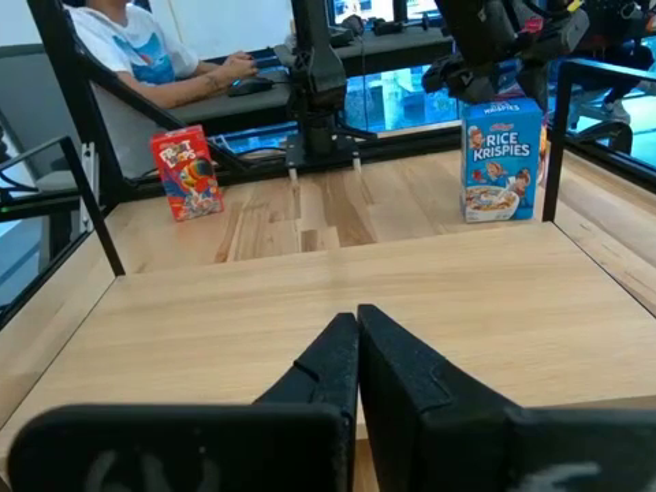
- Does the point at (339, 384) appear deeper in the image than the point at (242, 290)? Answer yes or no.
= no
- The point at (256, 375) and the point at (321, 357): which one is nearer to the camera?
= point at (321, 357)
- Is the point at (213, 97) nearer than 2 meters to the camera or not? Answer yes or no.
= yes
